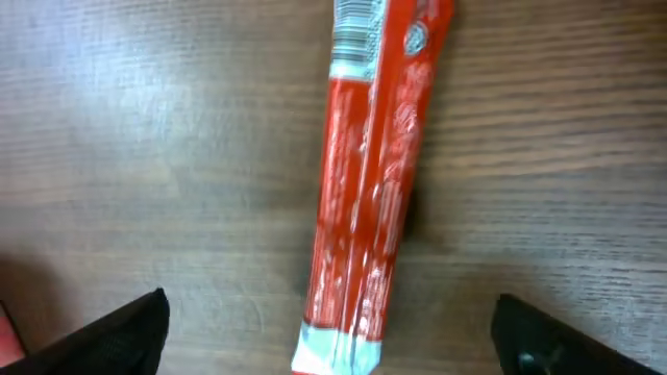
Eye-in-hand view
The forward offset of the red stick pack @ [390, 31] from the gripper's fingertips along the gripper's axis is 2.6 cm.
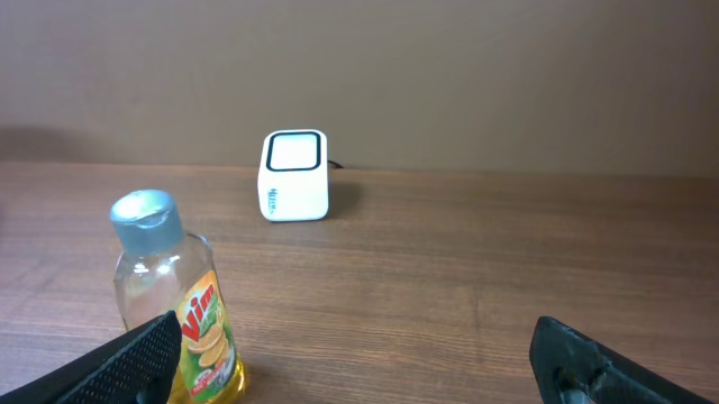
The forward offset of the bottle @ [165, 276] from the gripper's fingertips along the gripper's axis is 9.0 cm.
